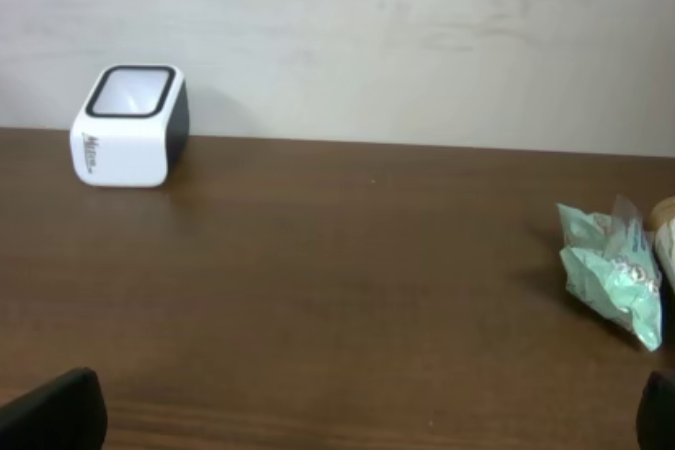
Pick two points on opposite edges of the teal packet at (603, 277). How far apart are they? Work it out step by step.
Actual span ≈ 6.1 cm
Edge pixels: (566, 282), (660, 272)
Span in the image = √((660 - 566)² + (282 - 272)²) = 95 px
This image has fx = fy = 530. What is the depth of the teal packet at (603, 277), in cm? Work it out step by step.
Depth = focal length · actual span / span in the image = 530 · 6.1 / 95 = 34.0 cm
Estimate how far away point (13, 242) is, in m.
0.431
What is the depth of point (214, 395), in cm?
30.4
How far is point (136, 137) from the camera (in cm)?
49.3
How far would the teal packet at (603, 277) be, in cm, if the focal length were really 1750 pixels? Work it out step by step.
Depth = focal length · actual span / span in the image = 1750 · 6.1 / 95 = 112.4 cm
